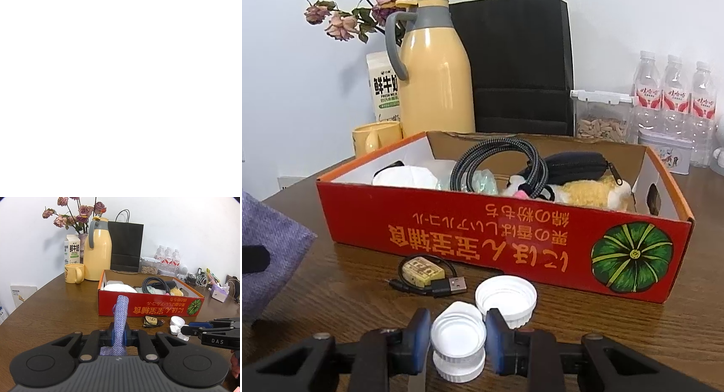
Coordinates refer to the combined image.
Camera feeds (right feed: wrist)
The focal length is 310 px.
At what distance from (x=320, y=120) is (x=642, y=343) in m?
1.133

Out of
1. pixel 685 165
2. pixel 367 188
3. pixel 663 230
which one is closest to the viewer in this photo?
pixel 663 230

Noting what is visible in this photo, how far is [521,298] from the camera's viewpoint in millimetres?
198

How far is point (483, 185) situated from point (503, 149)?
0.151 feet

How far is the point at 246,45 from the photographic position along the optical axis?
39.57 inches

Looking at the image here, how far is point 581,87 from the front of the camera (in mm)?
651

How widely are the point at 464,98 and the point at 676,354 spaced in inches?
19.97

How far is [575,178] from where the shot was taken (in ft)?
0.924

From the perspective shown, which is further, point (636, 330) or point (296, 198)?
point (296, 198)

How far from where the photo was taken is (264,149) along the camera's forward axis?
119.4 cm

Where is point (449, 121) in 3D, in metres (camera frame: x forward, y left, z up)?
(0.545, 0.058, 0.133)

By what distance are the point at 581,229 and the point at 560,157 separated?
0.099 meters

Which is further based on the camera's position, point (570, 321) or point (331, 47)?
point (331, 47)

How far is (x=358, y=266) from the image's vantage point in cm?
26.5

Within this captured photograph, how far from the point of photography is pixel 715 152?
1.764ft

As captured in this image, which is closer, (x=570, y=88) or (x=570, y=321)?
(x=570, y=321)

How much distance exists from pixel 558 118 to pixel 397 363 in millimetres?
569

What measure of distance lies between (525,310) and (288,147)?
1.275 m

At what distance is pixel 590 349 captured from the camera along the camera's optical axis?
7.8 centimetres

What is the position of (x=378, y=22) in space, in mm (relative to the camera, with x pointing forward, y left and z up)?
(636, 236, 424)

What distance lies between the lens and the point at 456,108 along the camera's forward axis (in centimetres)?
54.5

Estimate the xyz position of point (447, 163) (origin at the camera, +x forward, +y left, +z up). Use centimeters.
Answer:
(40.5, 4.6, 4.3)

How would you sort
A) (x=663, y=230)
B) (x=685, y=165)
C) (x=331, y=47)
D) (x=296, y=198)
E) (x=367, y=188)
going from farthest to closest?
(x=331, y=47), (x=685, y=165), (x=296, y=198), (x=367, y=188), (x=663, y=230)
